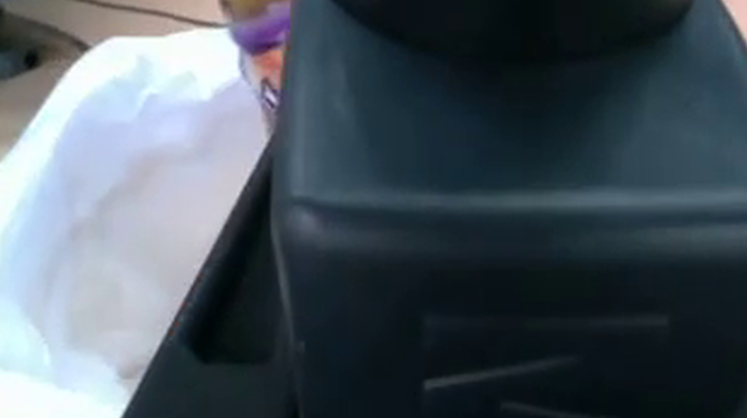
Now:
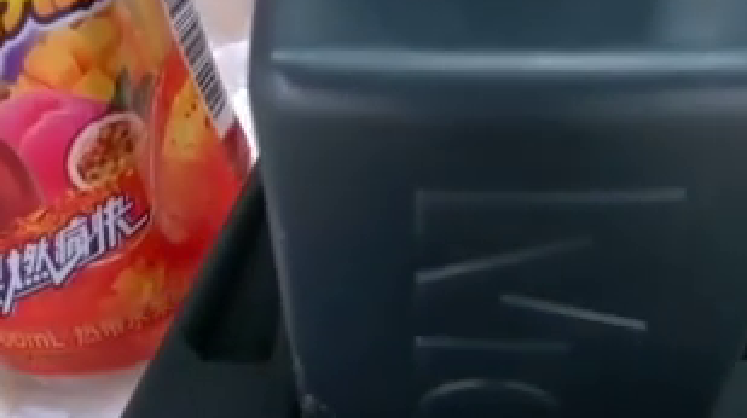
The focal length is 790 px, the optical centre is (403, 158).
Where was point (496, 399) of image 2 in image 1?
on the gripper
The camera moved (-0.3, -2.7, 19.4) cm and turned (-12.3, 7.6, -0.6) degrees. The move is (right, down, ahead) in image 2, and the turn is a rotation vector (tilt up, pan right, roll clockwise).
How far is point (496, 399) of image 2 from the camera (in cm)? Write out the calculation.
Same point in image 1: it moves with the camera, so can't triangulate
Depth: about 6.4 cm
